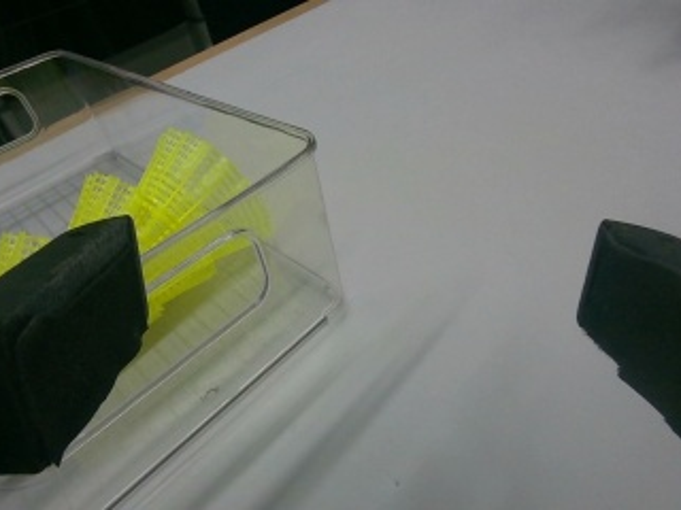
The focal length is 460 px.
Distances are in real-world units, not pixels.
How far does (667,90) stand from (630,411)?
23.4cm

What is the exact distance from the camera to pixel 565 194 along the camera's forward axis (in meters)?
0.227

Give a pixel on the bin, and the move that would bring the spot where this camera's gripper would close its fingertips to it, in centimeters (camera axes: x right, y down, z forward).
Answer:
(305,145), offset (-1.9, -3.7, 3.7)

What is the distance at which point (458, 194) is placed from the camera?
241 mm

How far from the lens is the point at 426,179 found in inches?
10.04

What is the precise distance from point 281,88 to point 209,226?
0.962 feet

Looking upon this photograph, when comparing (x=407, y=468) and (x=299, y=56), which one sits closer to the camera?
(x=407, y=468)

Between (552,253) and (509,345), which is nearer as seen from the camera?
(509,345)

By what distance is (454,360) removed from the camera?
0.554 feet

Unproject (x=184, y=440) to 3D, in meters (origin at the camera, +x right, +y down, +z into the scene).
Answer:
(-0.055, 0.066, 0.161)

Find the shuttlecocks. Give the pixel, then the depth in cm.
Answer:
(181, 185), 18.3 cm

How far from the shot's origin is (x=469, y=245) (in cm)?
21.2

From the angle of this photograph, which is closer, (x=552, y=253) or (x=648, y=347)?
(x=648, y=347)

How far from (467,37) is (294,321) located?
1.100ft

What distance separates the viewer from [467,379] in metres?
0.162

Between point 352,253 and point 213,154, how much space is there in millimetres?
78

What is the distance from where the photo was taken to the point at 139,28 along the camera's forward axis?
167.0 centimetres

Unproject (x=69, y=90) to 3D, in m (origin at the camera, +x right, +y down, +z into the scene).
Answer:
(-0.186, -0.113, 0.310)

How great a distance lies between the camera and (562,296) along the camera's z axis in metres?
0.182
